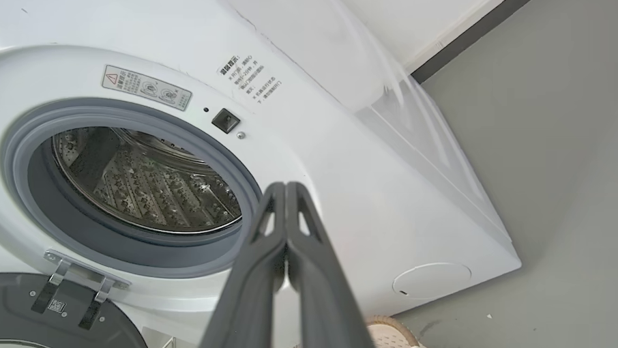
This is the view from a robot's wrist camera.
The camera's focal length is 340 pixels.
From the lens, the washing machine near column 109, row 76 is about 31.8 cm away.
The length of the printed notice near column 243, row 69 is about 4.7 cm.
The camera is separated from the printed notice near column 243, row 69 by 28.8 cm.
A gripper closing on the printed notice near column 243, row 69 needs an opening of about 2.9 cm.
